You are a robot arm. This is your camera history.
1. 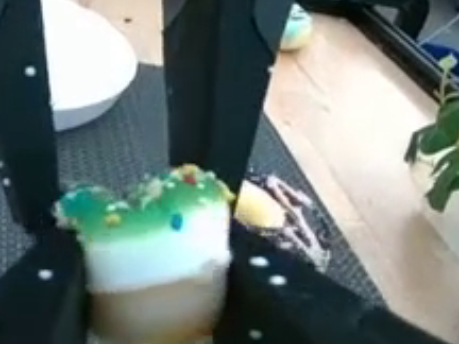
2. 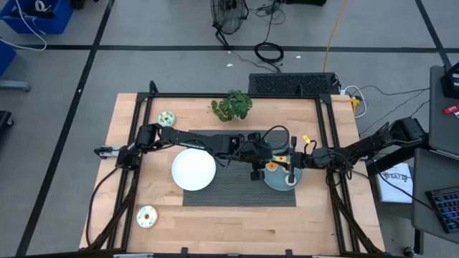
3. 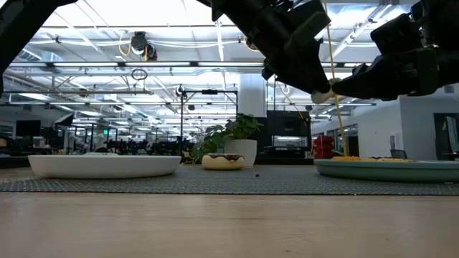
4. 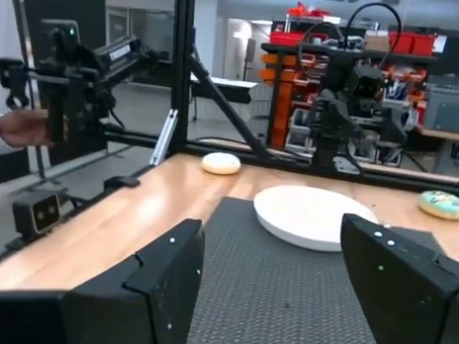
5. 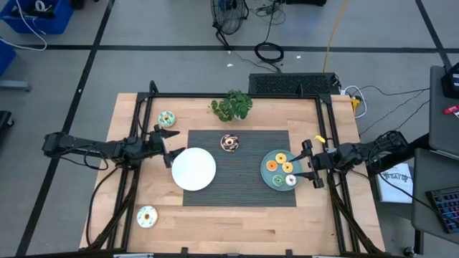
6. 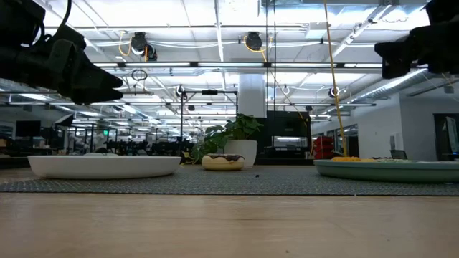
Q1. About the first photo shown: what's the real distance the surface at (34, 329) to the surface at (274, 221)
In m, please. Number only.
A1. 0.262

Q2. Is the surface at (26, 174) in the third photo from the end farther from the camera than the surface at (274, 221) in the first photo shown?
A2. Yes.

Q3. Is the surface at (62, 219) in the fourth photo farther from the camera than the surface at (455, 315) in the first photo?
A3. Yes.

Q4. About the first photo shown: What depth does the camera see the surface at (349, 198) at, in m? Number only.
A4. 0.436

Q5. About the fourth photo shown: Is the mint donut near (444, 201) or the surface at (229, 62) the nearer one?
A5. mint donut near (444, 201)

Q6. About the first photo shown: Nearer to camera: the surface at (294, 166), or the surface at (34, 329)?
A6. surface at (34, 329)

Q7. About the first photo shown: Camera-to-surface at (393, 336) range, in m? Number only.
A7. 0.073

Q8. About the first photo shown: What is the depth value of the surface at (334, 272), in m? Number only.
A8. 0.362

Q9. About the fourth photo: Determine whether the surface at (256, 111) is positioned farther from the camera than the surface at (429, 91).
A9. Yes.

